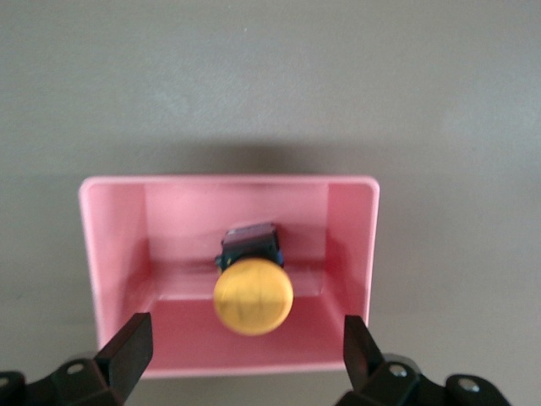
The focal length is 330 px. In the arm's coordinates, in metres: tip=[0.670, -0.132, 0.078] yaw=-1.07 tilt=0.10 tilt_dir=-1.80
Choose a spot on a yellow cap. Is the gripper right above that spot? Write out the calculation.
Yellow cap: at (252, 289)
Where the gripper would land: (251, 323)
Error right in the image ≈ 0.001 m
Error up in the image ≈ 0.020 m
Image right, in the arm's axes = (cos(yaw), sin(yaw)) = (cos(-1.07), sin(-1.07)) = (0.480, -0.877)
Image up, in the arm's axes = (-sin(yaw), cos(yaw)) = (0.877, 0.480)
Move = error right × image right + error up × image up = 0.001 × (0.480, -0.877) + 0.020 × (0.877, 0.480) = (0.018, 0.009) m
New position = tip + move = (0.670, -0.132) + (0.018, 0.009) = (0.688, -0.123) m
Distance to move = √(0.018² + 0.009²) = 0.02012 m
Lined up (within 0.02 m)? 0.02012 ≥ 0.02, so no
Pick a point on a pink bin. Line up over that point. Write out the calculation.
Pink bin: at (155, 228)
Where the gripper would land: (251, 323)
Error right in the image ≈ -0.064 m
Error up in the image ≈ 0.031 m
Image right, in the arm's axes = (cos(yaw), sin(yaw)) = (cos(-1.07), sin(-1.07)) = (0.480, -0.877)
Image up, in the arm's axes = (-sin(yaw), cos(yaw)) = (0.877, 0.480)
Move = error right × image right + error up × image up = -0.064 × (0.480, -0.877) + 0.031 × (0.877, 0.480) = (-0.004, 0.071) m
New position = tip + move = (0.670, -0.132) + (-0.004, 0.071) = (0.666, -0.061) m
Distance to move = √((-0.004)² + 0.071²) = 0.071 m
Lined up before moving (within 0.02 m)? 0.071 ≥ 0.02, so no
